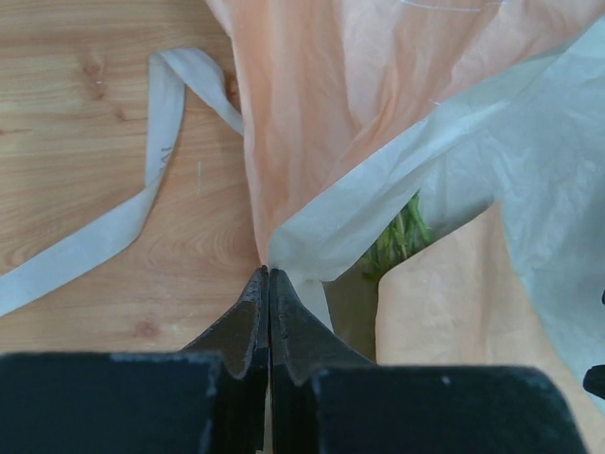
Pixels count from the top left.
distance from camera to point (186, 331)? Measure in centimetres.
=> 26.0 cm.
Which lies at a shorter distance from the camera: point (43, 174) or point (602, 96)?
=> Point (43, 174).
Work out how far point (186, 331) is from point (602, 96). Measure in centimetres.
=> 34.6 cm.
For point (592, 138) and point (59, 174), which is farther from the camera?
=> Point (592, 138).
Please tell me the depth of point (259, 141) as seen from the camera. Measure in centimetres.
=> 22.7 cm.
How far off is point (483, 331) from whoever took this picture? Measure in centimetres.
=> 27.5 cm.
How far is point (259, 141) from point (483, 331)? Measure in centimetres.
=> 19.0 cm.
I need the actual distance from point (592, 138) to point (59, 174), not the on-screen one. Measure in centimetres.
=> 37.9 cm.
